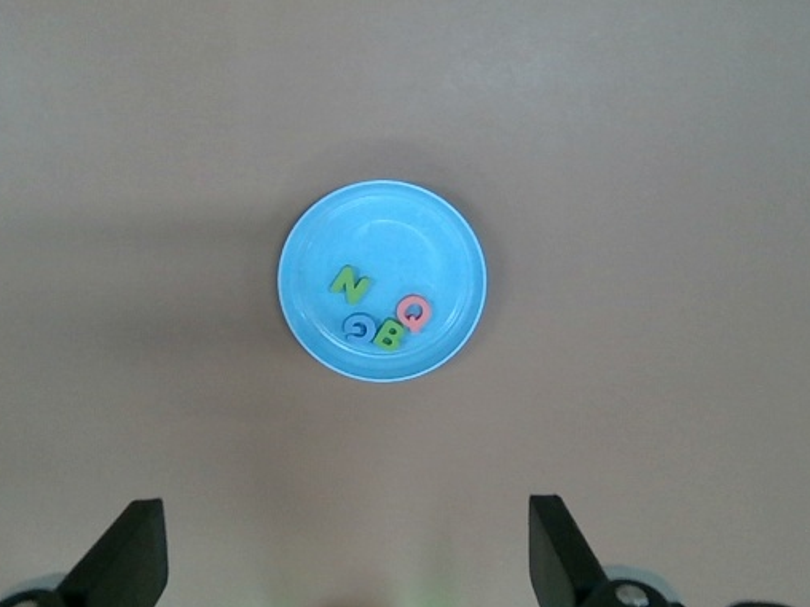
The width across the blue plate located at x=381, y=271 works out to 19.8 cm.
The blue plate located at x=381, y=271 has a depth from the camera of 60.6 cm.
